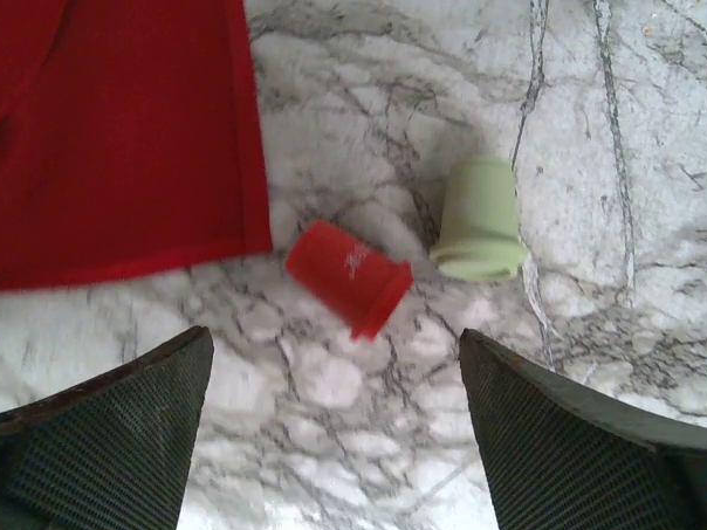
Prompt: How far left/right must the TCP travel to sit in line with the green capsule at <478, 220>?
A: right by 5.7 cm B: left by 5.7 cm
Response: A: right by 5.7 cm

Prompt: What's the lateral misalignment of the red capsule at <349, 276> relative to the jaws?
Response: Right by 1.0 cm

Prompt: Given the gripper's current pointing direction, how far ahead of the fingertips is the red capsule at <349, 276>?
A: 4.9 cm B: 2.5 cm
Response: B: 2.5 cm

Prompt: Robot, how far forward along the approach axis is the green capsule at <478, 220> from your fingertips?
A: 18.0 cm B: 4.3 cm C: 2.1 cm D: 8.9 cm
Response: B: 4.3 cm

